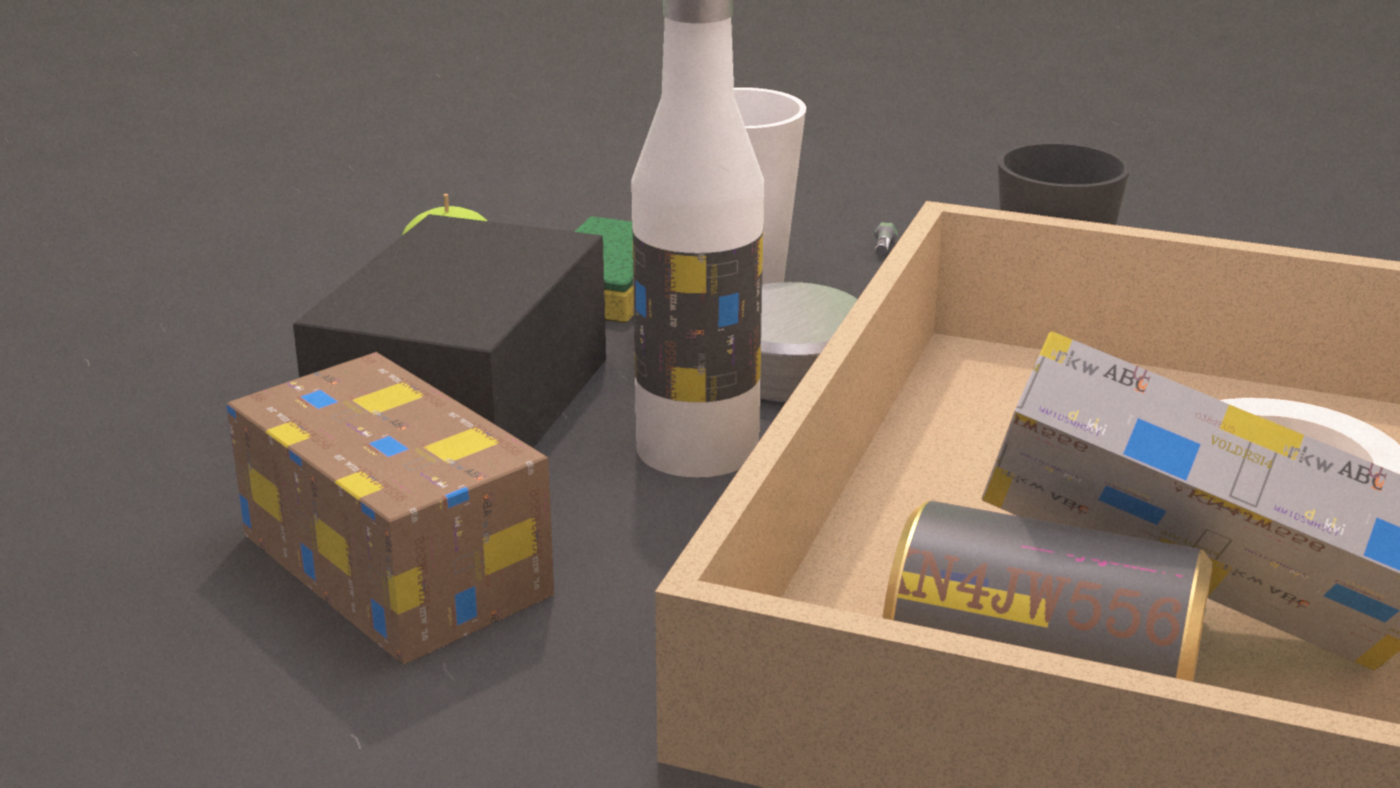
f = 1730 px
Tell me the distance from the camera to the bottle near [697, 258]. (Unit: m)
0.770 meters
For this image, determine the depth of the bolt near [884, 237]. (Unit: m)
1.061 meters
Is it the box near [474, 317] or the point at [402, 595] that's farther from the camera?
the box near [474, 317]
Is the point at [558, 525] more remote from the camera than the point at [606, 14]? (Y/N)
N
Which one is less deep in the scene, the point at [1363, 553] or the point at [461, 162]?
the point at [1363, 553]
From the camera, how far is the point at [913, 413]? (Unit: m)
0.873 meters
